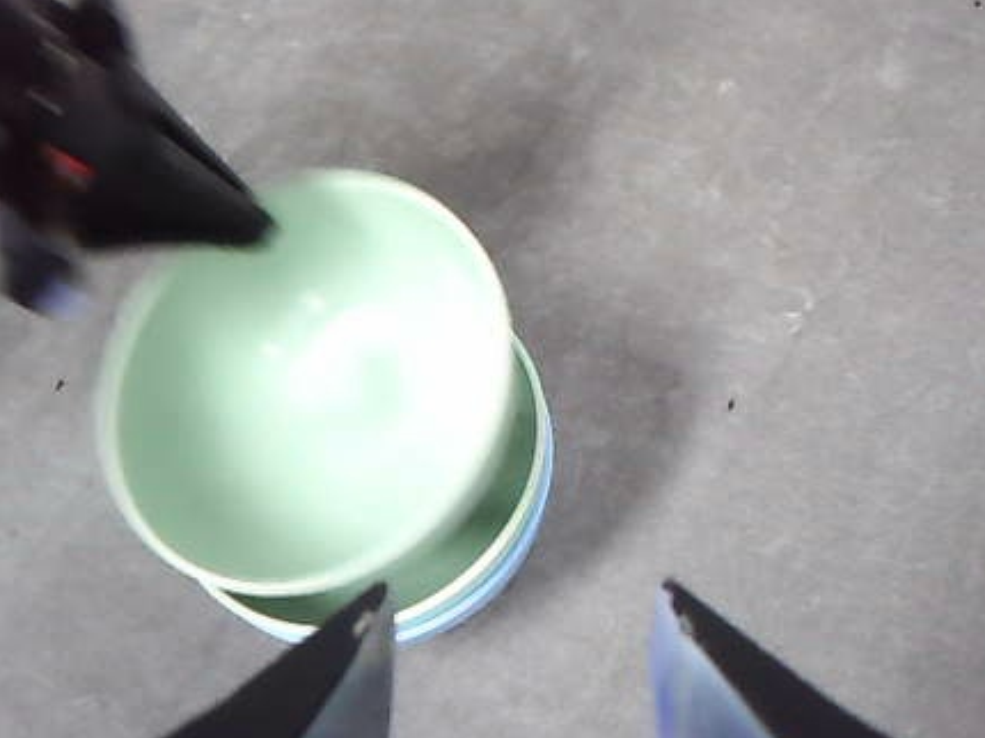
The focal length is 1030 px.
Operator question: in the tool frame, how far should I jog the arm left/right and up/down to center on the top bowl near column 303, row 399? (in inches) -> 3 left, then 2 down
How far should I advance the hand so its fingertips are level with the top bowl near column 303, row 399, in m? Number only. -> 0.22
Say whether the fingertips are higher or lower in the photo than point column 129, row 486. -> lower
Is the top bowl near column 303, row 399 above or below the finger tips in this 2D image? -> above
